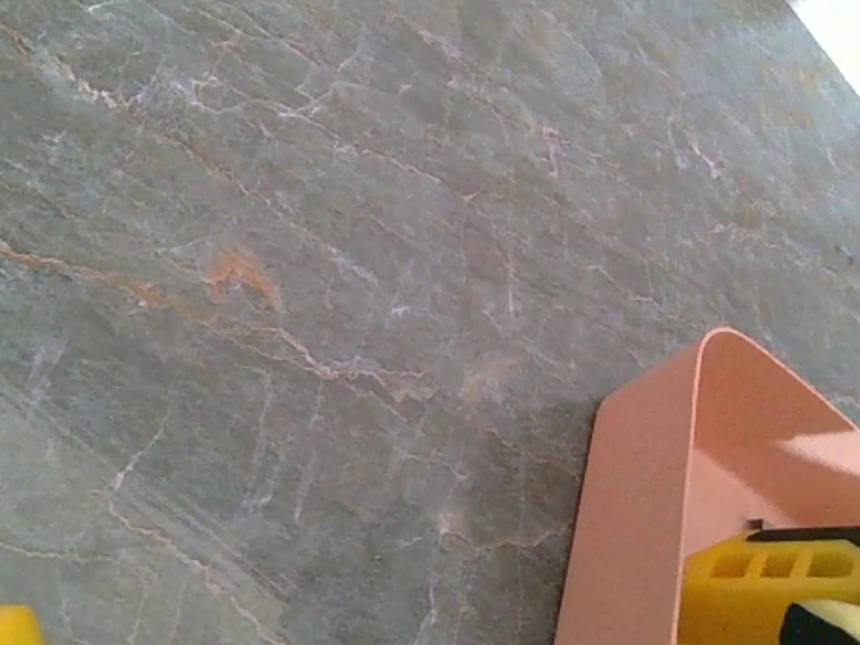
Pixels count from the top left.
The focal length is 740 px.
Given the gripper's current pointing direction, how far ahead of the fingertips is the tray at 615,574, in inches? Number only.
2.9
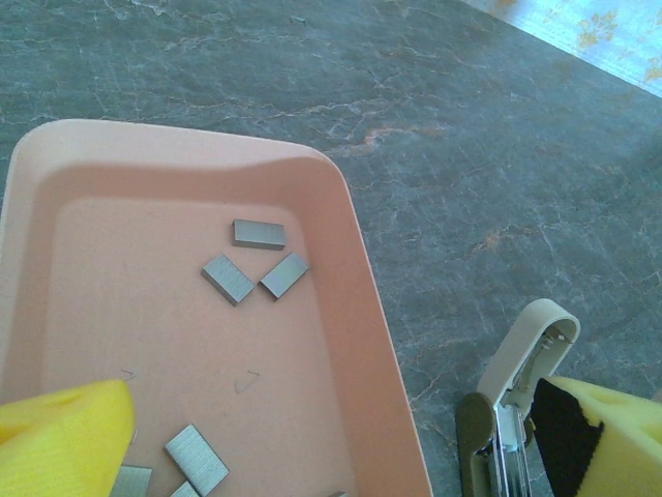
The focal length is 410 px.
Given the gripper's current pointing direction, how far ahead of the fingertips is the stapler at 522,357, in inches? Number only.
3.0
